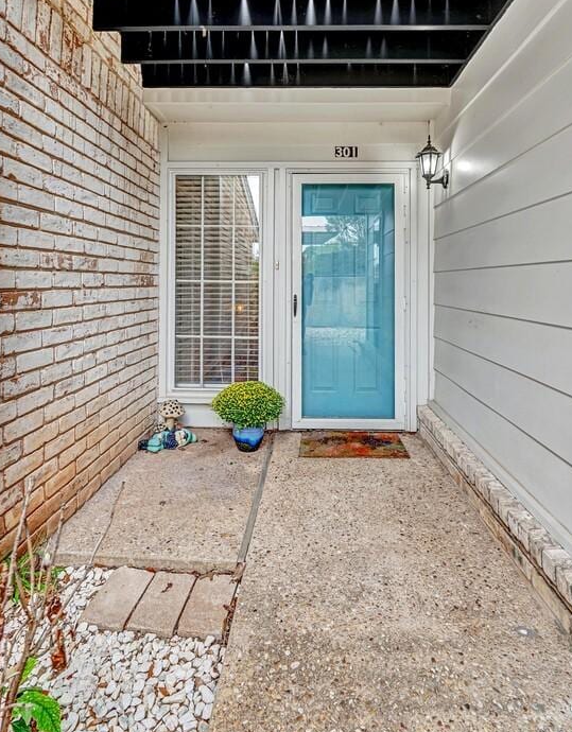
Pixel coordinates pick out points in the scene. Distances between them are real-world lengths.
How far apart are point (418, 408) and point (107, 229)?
2692mm

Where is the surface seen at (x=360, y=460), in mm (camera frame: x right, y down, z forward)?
(528, 672, 3224)

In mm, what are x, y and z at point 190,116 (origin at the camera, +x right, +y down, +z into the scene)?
(-757, -1985, 3624)

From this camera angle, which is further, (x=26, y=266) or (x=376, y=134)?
(x=376, y=134)

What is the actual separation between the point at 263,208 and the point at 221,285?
29.2 inches

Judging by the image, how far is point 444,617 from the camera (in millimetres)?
1644

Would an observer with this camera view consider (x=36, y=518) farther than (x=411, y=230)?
No

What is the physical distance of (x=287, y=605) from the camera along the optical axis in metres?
1.72

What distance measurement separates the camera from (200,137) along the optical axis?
379cm

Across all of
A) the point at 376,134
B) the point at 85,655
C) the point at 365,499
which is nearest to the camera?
the point at 85,655

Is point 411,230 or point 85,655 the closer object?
point 85,655

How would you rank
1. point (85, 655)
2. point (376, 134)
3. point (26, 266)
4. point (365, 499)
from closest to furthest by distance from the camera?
1. point (85, 655)
2. point (26, 266)
3. point (365, 499)
4. point (376, 134)

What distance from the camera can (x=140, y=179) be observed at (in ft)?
11.1

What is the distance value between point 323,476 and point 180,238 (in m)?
2.32

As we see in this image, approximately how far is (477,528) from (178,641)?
1475 mm

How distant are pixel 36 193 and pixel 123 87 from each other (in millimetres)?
1355

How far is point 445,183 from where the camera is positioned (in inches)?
132

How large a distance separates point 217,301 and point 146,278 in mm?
610

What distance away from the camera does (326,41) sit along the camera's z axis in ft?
8.84

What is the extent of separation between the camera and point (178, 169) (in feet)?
12.5

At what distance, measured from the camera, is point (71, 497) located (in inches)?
95.3

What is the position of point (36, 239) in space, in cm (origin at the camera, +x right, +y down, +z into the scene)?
(-113, -58, 209)

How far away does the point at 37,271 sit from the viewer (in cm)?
210
